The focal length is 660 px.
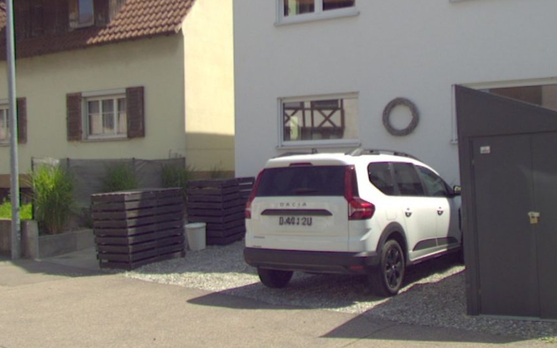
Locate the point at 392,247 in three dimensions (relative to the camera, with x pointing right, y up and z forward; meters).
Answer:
(1.26, -0.79, 7.35)

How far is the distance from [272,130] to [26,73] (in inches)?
378

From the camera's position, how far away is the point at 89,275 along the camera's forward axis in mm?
9743

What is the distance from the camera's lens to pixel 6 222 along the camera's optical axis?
12.8 m

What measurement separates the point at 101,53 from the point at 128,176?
17.1ft

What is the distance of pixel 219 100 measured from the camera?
18245 millimetres

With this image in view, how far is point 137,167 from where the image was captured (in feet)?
49.3

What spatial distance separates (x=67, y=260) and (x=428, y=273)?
21.7 feet

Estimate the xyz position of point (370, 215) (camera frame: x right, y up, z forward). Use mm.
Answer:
(968, -431, 7036)

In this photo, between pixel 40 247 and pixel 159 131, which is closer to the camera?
pixel 40 247

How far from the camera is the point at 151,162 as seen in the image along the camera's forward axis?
51.1 ft

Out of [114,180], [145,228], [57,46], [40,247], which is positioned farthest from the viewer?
[57,46]

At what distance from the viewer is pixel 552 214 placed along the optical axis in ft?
18.6

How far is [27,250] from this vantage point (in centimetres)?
1203

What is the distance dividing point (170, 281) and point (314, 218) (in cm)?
278

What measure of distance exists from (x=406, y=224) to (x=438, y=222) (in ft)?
3.69

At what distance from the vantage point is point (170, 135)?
55.8 ft

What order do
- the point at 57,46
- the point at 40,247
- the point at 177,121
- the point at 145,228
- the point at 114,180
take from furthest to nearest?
the point at 57,46 > the point at 177,121 > the point at 114,180 > the point at 40,247 > the point at 145,228

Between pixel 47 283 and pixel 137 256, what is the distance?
141 centimetres

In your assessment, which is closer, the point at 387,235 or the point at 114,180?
the point at 387,235

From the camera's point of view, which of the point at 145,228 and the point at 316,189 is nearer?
the point at 316,189

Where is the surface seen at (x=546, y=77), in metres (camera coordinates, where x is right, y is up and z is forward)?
(4.55, 1.61, 11.38)

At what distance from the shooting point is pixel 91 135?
61.5ft
